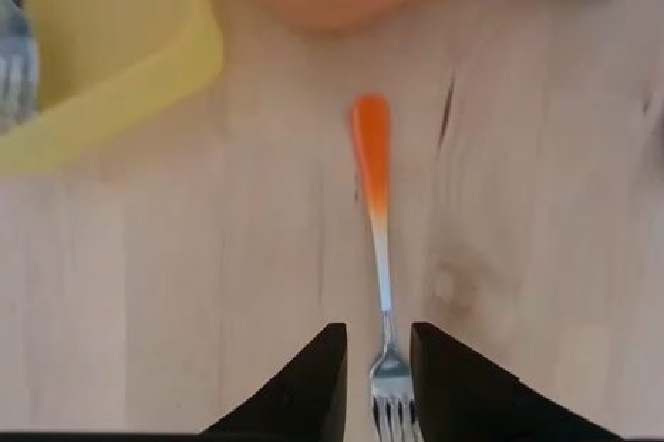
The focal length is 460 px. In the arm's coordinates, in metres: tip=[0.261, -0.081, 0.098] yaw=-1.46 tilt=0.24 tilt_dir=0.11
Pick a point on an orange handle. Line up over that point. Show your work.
Orange handle: pixel (376, 243)
Going straight down, the gripper lands at: (356, 276)
Error right in the image ≈ 0.009 m
Error up in the image ≈ 0.015 m
Image right, in the arm's axes = (cos(yaw), sin(yaw)) = (cos(-1.46), sin(-1.46)) = (0.111, -0.994)
Image up, in the arm's axes = (-sin(yaw), cos(yaw)) = (0.994, 0.111)
Move = error right × image right + error up × image up = 0.009 × (0.111, -0.994) + 0.015 × (0.994, 0.111) = (0.016, -0.007) m
Goal = tip + move = (0.261, -0.081) + (0.016, -0.007) = (0.277, -0.088) m
Distance to move = √(0.016² + (-0.007)²) = 0.017 m
Already lined up (within 0.02 m)? 0.017 < 0.02, so yes
